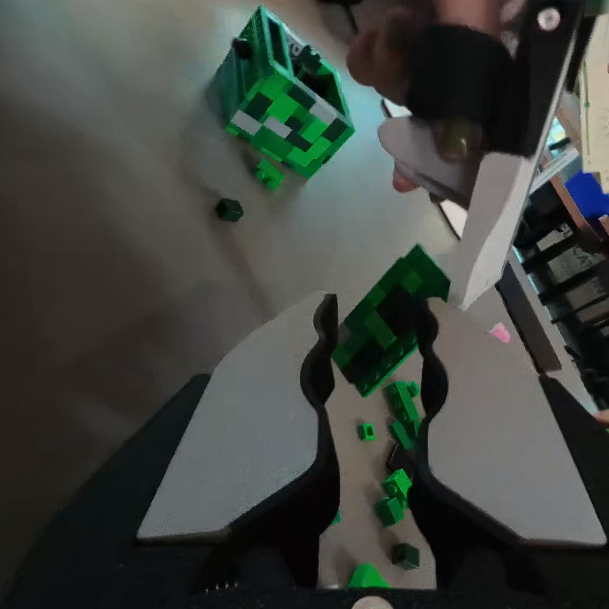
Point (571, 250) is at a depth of 298.7 cm.
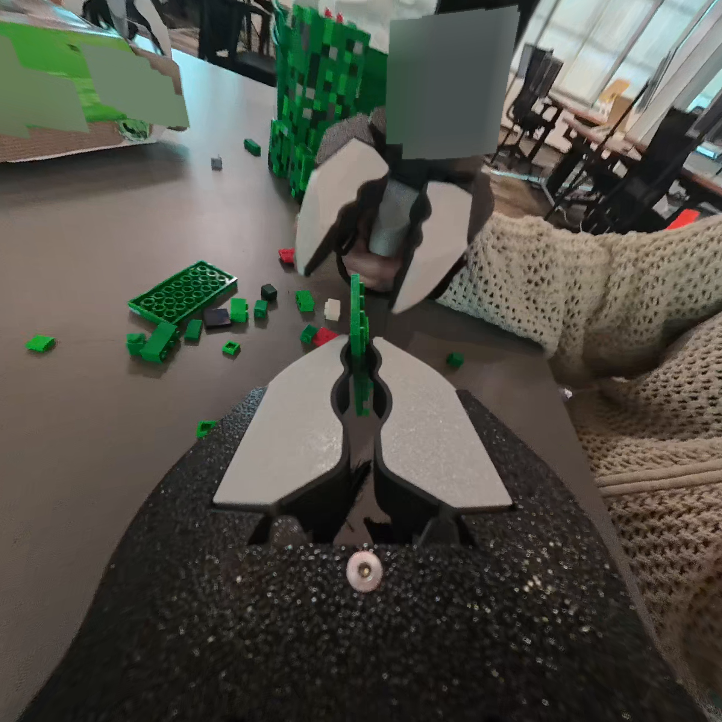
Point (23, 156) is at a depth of 23.5 cm.
